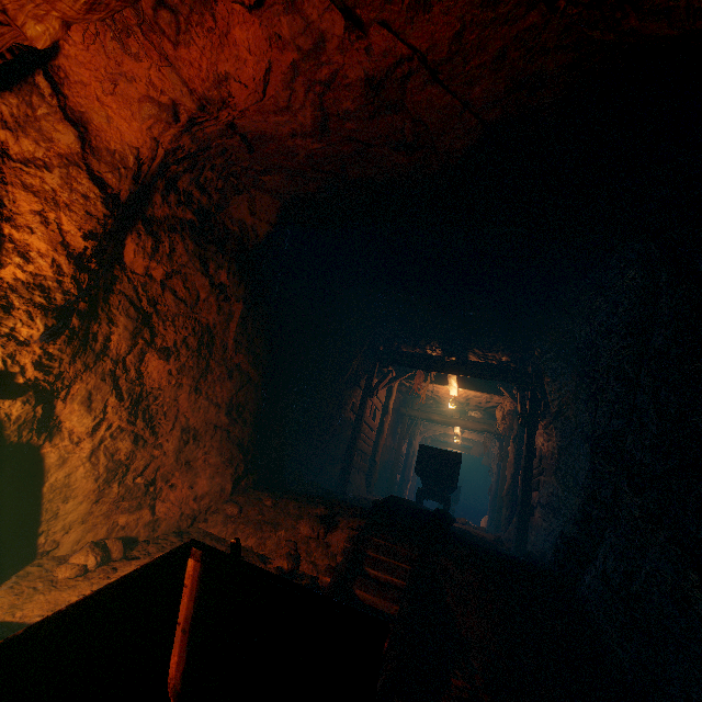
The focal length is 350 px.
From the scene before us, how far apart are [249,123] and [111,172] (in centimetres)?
121

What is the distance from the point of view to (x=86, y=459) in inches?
143

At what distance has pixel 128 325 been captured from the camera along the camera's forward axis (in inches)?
145

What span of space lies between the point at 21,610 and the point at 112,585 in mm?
2680

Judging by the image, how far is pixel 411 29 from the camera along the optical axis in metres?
2.05

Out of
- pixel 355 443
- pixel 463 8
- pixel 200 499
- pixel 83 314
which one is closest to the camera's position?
pixel 463 8

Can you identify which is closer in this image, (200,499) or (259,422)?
(200,499)

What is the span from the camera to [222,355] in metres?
4.86

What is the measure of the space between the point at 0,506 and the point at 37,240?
2.38m

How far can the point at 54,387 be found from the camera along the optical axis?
122 inches

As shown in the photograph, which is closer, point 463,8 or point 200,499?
point 463,8

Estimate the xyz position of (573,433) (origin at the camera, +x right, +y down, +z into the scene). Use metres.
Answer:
(4.32, 1.61, 6.82)

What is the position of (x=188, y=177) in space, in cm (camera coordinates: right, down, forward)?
(-172, -184, 371)

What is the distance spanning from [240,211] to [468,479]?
3077 cm

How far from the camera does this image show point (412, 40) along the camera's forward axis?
83.3 inches

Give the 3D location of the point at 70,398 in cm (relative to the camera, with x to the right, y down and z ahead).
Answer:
(-266, 45, 334)

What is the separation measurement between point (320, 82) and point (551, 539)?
31.1 feet

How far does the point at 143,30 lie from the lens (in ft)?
7.33

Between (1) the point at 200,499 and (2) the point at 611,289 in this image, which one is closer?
(1) the point at 200,499

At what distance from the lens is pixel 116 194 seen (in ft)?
9.70

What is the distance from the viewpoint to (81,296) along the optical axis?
307cm

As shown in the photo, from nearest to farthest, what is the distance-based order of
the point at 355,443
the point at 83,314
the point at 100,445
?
the point at 83,314 < the point at 100,445 < the point at 355,443

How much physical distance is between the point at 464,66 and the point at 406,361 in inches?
300
